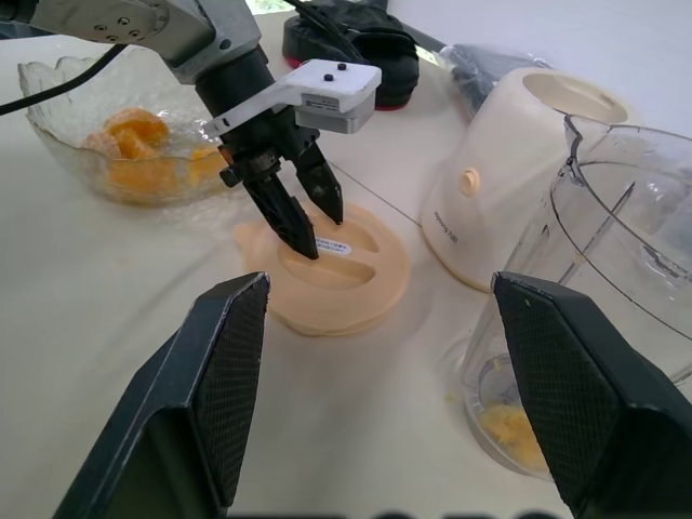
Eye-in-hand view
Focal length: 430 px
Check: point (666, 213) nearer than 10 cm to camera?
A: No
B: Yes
A: No
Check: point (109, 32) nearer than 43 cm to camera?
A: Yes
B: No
A: Yes
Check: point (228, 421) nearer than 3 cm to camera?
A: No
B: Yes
A: No
